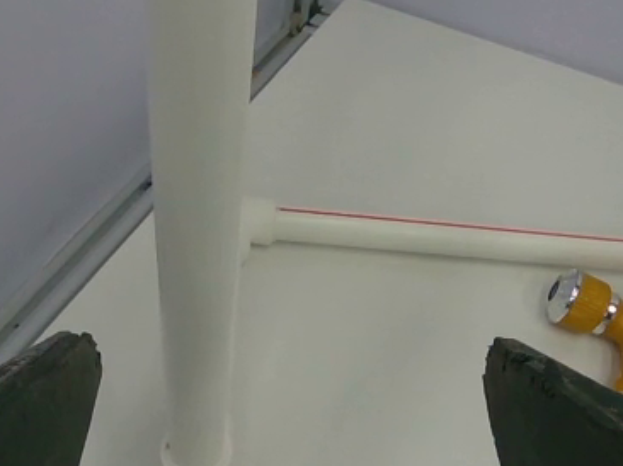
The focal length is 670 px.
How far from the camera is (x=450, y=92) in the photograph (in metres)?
0.619

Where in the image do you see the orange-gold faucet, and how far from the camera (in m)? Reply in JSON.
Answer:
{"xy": [618, 325], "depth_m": 0.424}

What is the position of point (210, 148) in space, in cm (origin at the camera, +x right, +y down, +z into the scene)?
(-2.8, -2.3, 18.6)

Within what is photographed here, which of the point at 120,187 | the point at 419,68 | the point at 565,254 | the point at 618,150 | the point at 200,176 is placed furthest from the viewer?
the point at 419,68

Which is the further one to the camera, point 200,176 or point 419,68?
point 419,68

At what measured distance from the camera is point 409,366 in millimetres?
408

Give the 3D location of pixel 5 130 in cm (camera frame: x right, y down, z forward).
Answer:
(-18.5, -6.2, 40.4)

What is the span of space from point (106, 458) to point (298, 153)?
0.918 ft

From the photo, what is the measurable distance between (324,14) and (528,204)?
1.134 feet

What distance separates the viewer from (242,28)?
0.166m

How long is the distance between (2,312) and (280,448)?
225 millimetres

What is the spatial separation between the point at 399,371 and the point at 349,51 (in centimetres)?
35.4

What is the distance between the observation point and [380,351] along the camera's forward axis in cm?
41.4

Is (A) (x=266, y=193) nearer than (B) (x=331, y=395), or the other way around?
(B) (x=331, y=395)

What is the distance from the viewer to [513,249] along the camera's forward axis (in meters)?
0.477

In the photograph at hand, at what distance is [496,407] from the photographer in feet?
0.458

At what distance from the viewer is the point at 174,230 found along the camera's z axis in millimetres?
207

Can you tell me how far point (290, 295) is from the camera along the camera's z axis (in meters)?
0.436
